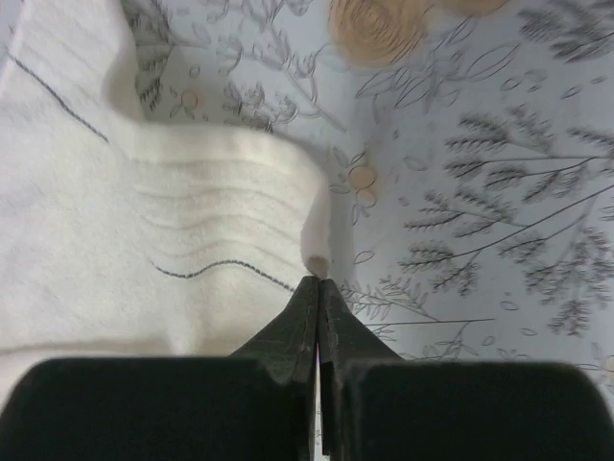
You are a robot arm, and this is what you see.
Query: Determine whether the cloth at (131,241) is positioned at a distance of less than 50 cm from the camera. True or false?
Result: true
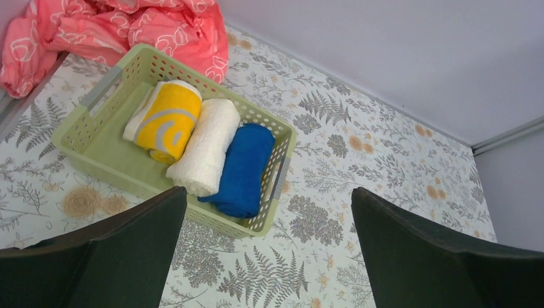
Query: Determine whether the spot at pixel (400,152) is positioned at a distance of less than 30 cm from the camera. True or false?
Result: false
